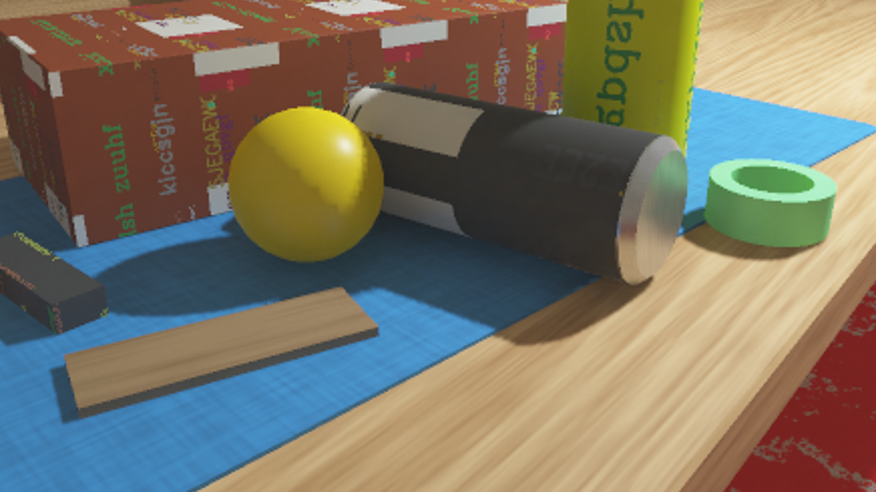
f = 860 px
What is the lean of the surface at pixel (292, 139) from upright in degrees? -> 55
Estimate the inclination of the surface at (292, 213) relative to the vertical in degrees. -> 1
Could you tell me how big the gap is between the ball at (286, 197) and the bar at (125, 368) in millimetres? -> 15
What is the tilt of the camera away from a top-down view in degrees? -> 65
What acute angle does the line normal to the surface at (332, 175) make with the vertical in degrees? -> 65
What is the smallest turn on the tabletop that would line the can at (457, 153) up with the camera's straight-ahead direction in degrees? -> 54
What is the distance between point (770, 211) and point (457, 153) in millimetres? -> 123
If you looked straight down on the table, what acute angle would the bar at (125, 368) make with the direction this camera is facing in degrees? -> 61
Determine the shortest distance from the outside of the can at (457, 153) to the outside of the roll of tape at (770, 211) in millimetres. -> 31
